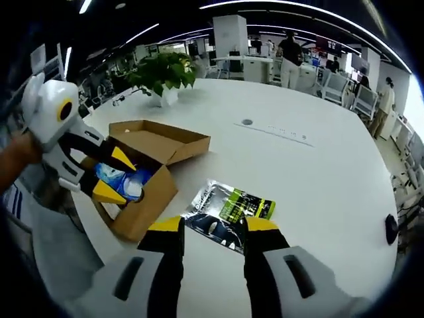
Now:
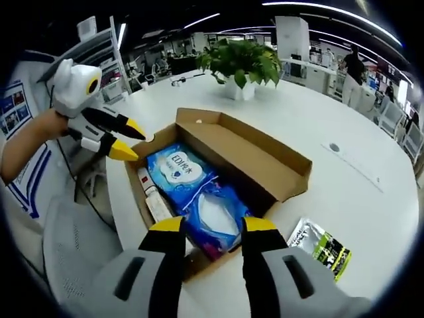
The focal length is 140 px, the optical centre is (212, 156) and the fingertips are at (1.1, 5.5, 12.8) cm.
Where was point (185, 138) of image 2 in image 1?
[117, 145]
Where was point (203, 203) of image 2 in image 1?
[127, 183]
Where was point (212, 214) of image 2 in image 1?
[133, 188]
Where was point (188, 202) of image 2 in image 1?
[119, 185]
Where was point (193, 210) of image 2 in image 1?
[121, 189]
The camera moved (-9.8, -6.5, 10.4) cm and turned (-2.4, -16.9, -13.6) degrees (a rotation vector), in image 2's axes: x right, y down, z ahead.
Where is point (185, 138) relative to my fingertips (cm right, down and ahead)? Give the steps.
Same point in image 1: (117, 145)
Lens distortion: too large to triangulate
Depth by eye ≈ 32.5 cm
Right of the camera ≈ -6.5 cm
Down from the camera ≈ -4.2 cm
Offset = (right, down, depth) - fingertips = (-6.5, -4.2, 32.5) - (1.1, 5.5, 12.8) = (-7.6, -9.7, 19.7) cm
Would the fingertips close on that exact spot? no
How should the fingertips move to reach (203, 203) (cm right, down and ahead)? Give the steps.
Same point in image 1: (127, 183)
Lens distortion: large, but it has little effect on this depth
Without the rotation = (127, 183) rotated by (2.4, 16.9, 13.6) degrees = (173, 160)
Shift in y = 160 - 203 = -43 px
Pixels from centre = 160 - 156 = 4 px
Depth = (focal length × move down - pixels from centre × move ahead) / shift = (140 × (-6.5) - 4 × 10.4) / (-43) = (-910 - 41.6) / (-43) = -951.6 / (-43) = 22.1 cm
Right of the camera ≈ -1.5 cm
Down from the camera ≈ 7.7 cm
Offset = (right, down, depth) - fingertips = (-1.5, 7.7, 22.1) - (1.1, 5.5, 12.8) = (-2.6, 2.2, 9.3) cm
Would the fingertips close on that exact spot? no
